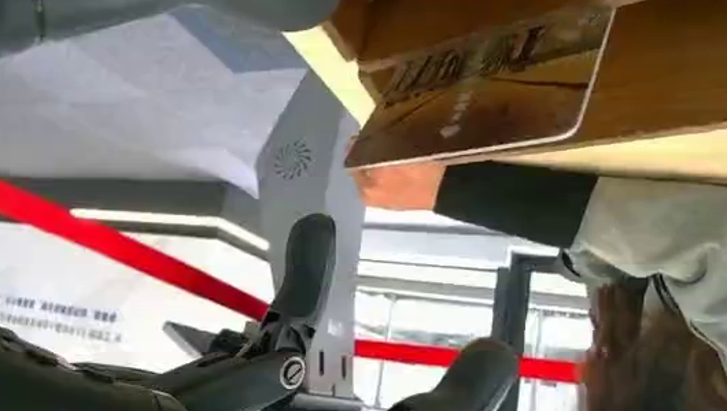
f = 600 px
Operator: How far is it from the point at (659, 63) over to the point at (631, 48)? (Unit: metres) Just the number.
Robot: 0.009
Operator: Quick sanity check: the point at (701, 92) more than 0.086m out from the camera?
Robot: Yes
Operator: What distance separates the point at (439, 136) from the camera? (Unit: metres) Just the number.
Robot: 0.125
